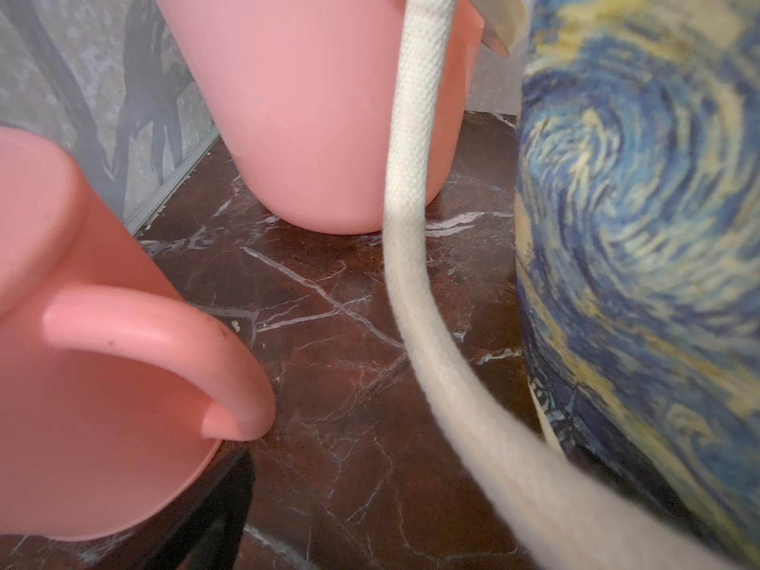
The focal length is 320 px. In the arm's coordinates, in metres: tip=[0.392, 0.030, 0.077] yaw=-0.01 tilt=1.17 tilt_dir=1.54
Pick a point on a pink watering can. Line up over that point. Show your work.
Pink watering can: pixel (107, 384)
Spot straight below the gripper: (401, 500)
Error right in the image ≈ -0.088 m
Error up in the image ≈ 0.016 m
Image right, in the arm's axes = (cos(yaw), sin(yaw)) = (cos(-0.01), sin(-0.01)) = (1.000, -0.010)
Image up, in the arm's axes = (-sin(yaw), cos(yaw)) = (0.010, 1.000)
Move = error right × image right + error up × image up = -0.088 × (1.000, -0.010) + 0.016 × (0.010, 1.000) = (-0.088, 0.017) m
New position = tip + move = (0.392, 0.030) + (-0.088, 0.017) = (0.304, 0.047) m
Distance to move = √((-0.088)² + 0.017²) = 0.090 m
Lined up already (within 0.02 m)? 0.090 ≥ 0.02, so no
